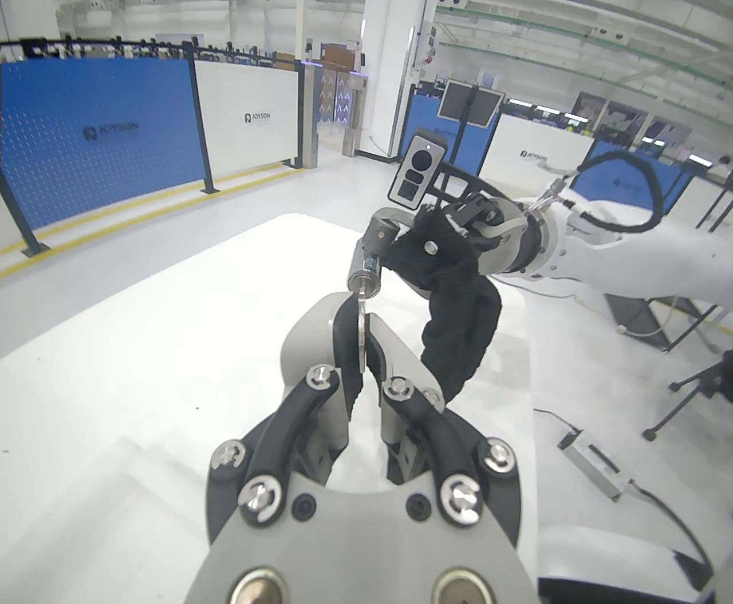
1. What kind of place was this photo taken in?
A bright industrial or lab hall
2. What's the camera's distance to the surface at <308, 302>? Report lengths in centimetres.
Approximately 44 cm.
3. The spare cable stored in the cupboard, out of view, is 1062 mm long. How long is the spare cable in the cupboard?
1062 mm
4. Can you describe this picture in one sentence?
A grey and black gripper pinches a thin metal piece at a silver cylindrical object held by a black robotic hand, above a white table in a large, bright indoor space.
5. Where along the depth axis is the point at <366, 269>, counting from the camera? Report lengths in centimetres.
Approximately 14 cm.
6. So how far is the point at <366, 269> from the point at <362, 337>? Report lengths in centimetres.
Approximately 4 cm.
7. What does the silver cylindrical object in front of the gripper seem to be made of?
Shiny metal
